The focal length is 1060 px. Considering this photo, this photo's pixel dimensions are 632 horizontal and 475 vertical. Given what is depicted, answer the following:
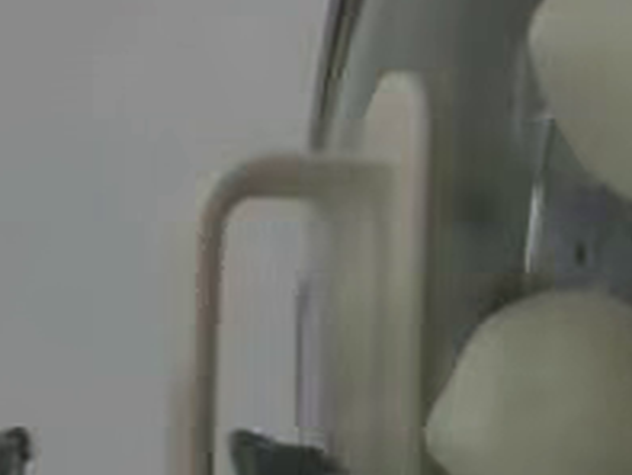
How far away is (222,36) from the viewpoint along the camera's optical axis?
53.9 centimetres

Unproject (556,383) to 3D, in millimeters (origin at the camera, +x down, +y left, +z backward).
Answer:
(32, -51, -250)

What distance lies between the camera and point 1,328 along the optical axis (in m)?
0.502

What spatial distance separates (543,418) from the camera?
9.79 inches

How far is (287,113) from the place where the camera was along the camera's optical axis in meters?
0.541

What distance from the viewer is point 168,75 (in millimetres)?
529

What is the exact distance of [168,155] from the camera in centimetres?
52.3

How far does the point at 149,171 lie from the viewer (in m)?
0.520

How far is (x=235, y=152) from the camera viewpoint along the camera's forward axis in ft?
1.749
